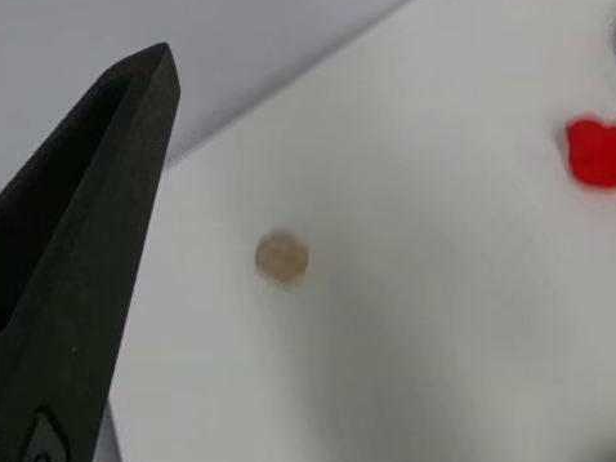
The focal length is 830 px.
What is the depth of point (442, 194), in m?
0.586
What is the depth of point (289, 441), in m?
0.537
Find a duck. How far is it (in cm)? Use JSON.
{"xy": [602, 151], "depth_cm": 53.0}
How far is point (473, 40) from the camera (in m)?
0.645
